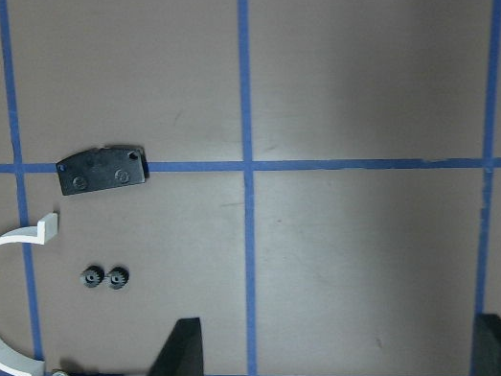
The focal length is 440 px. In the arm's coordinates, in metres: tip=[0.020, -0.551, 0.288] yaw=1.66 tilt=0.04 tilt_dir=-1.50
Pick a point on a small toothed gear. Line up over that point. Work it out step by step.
Small toothed gear: pixel (92, 276)
Spot straight below the gripper: (325, 189)
Gap right in the image ≈ -0.251 m
Gap up in the image ≈ -0.092 m
Image right, in the arm's axes = (cos(yaw), sin(yaw)) = (cos(1.66), sin(1.66)) = (-0.089, 0.996)
Image up, in the arm's axes = (-sin(yaw), cos(yaw)) = (-0.996, -0.089)
Move = gap right · image right + gap up · image up = -0.251 · (-0.089, 0.996) + (-0.092) · (-0.996, -0.089) = (0.114, -0.242) m
New position = tip + move = (0.020, -0.551) + (0.114, -0.242) = (0.134, -0.793) m
Distance to move = √(0.114² + (-0.242)²) = 0.268 m
Lined up before moving (within 0.02 m)? 0.268 ≥ 0.02, so no
